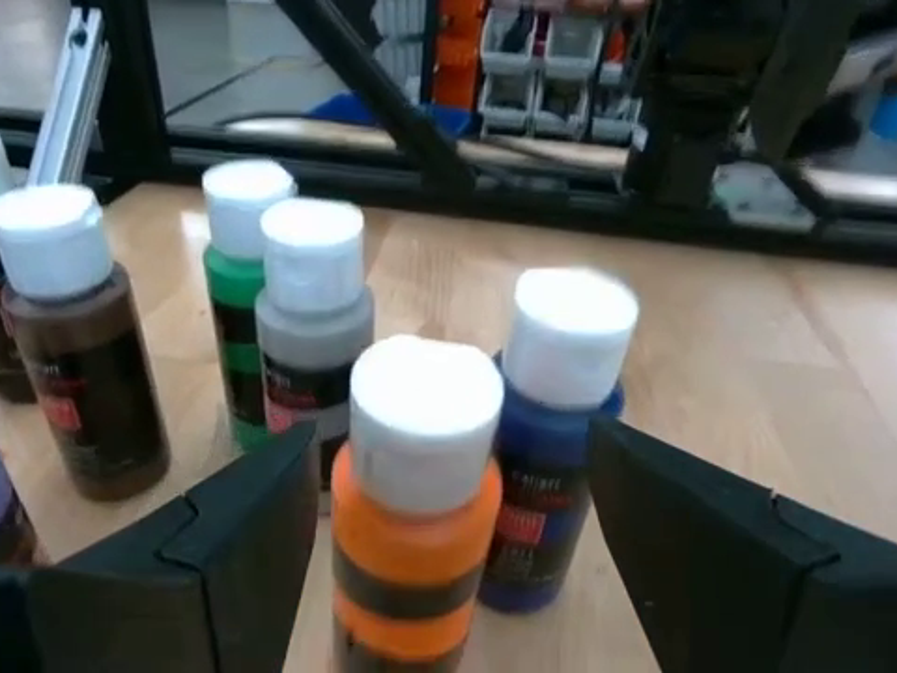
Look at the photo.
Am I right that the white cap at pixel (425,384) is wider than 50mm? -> Nope
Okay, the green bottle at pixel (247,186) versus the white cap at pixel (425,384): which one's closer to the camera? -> The white cap
